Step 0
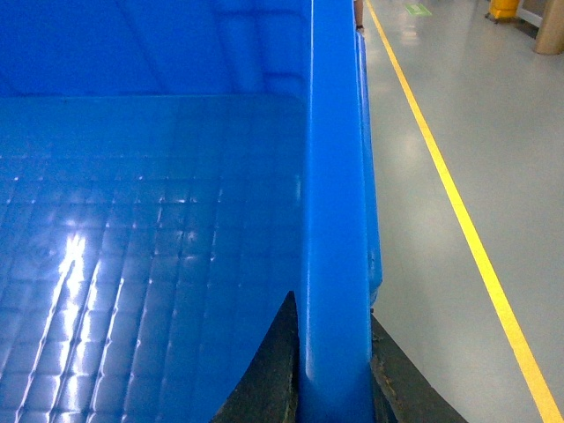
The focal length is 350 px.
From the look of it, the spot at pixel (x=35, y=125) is 316 millimeters from the camera.
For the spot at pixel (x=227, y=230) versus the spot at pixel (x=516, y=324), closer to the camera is the spot at pixel (x=227, y=230).
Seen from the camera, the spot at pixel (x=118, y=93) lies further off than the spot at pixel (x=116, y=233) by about 56 millimeters.
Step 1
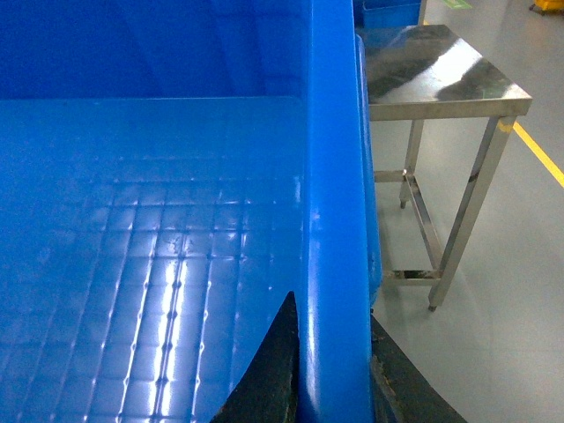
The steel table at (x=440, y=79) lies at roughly 858 millimeters from the camera.
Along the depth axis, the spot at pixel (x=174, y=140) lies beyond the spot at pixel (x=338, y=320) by 218 millimeters.
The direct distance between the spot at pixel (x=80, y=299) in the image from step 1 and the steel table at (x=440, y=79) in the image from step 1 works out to 894 millimeters.
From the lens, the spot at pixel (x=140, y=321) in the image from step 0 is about 236 millimeters away.
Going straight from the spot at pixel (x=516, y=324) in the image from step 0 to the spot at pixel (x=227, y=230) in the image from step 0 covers 1294 millimeters.
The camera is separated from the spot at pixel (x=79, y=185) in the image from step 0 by 285 millimeters.
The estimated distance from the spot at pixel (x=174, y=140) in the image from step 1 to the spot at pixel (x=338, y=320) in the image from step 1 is 258 millimeters.
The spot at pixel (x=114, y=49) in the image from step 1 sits 279 millimeters from the camera.
